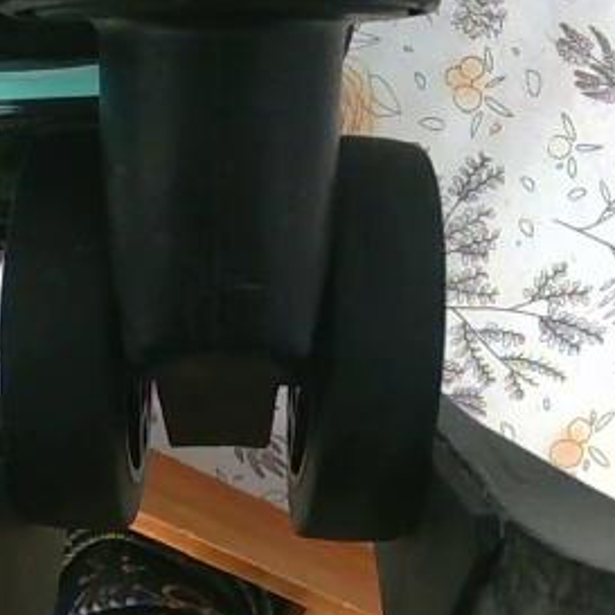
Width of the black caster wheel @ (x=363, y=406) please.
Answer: 1.4 cm
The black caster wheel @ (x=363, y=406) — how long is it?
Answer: 4.9 cm
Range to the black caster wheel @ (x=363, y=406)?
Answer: 9.8 cm
